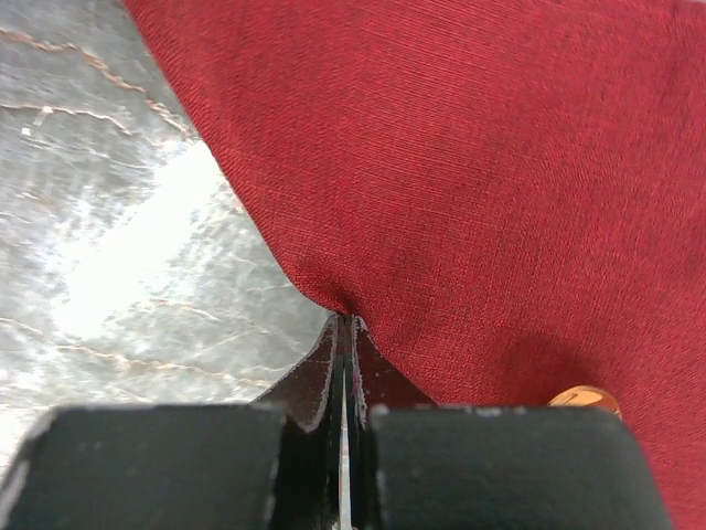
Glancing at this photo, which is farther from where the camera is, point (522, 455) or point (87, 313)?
point (87, 313)

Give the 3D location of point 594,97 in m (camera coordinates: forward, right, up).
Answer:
(0.145, 0.083, 0.057)

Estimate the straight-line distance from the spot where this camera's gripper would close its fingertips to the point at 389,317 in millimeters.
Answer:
16

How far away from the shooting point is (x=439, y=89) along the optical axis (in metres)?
0.141

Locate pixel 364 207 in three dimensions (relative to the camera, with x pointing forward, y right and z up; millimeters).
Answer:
(145, 5, 20)

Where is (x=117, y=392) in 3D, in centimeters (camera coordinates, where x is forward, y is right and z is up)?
(15.0, -8.2, -4.4)

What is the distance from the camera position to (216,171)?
0.465 feet

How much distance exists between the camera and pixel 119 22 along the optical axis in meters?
0.132

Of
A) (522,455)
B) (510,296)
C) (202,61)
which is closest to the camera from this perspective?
(522,455)

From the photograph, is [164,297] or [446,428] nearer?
[446,428]

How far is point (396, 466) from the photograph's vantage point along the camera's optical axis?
0.032m

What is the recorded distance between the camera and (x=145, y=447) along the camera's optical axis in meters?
0.032

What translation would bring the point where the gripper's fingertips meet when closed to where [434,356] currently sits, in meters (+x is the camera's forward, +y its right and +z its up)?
(0.006, 0.032, -0.011)

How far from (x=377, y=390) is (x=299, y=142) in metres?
0.088

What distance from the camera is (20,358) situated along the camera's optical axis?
0.476 ft

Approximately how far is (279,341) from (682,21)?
17.5 centimetres

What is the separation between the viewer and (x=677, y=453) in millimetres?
168

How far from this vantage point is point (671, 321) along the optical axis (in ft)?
0.525

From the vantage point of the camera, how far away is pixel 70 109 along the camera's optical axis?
0.135 metres

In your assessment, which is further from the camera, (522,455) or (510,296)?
(510,296)

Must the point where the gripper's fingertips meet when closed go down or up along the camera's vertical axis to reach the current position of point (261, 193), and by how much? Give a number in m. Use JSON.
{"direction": "up", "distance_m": 0.044}

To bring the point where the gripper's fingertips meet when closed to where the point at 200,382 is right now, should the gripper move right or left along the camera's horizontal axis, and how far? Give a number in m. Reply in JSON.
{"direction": "left", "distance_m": 0.051}

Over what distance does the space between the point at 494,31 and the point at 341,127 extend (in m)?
0.059

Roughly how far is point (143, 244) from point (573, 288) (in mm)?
151

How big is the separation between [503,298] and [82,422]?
142mm

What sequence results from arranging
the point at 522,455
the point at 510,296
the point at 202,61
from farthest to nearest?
the point at 510,296
the point at 202,61
the point at 522,455
